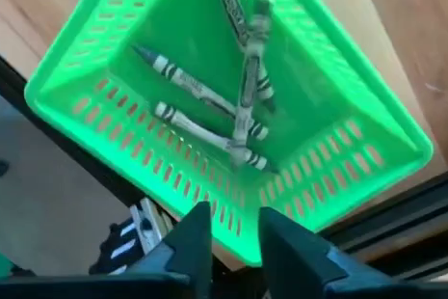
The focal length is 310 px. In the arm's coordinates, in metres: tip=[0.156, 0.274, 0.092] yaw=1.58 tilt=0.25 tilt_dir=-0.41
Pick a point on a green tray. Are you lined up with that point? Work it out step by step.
Green tray: pixel (226, 135)
Where the gripper would land: (246, 119)
Error right in the picture ≈ -0.011 m
Error up in the picture ≈ -0.018 m
Picture right, in the arm's axes = (cos(yaw), sin(yaw)) = (cos(1.58), sin(1.58)) = (-0.009, 1.000)
Picture up, in the arm's axes = (-sin(yaw), cos(yaw)) = (-1.000, -0.009)
Move = error right × picture right + error up × picture up = -0.011 × (-0.009, 1.000) + (-0.018) × (-1.000, -0.009) = (0.018, -0.011) m
Target = tip + move = (0.156, 0.274) + (0.018, -0.011) = (0.174, 0.263) m
Distance to move = √(0.018² + (-0.011)²) = 0.021 m
Lined up (within 0.02 m)? 0.021 ≥ 0.02, so no
